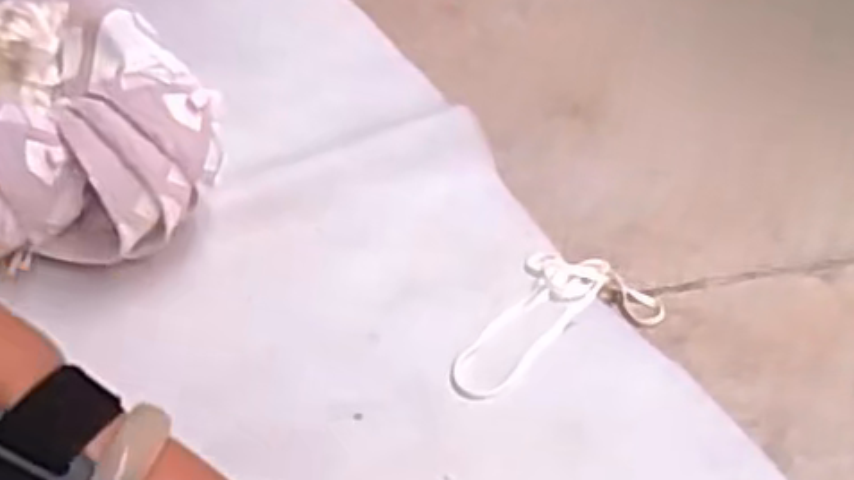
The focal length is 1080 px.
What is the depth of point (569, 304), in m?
1.09
